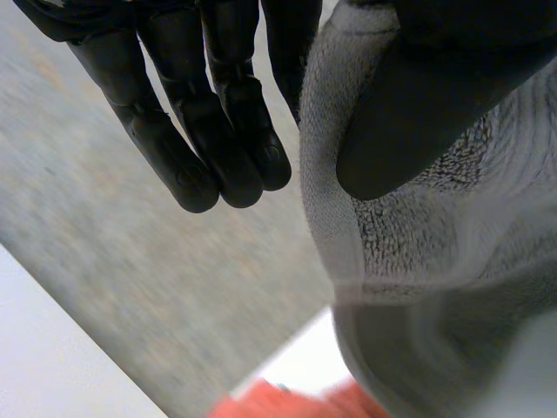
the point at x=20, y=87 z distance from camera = 19.9 in
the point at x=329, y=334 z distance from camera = 21.1 in
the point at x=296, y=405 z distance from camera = 13.2 in
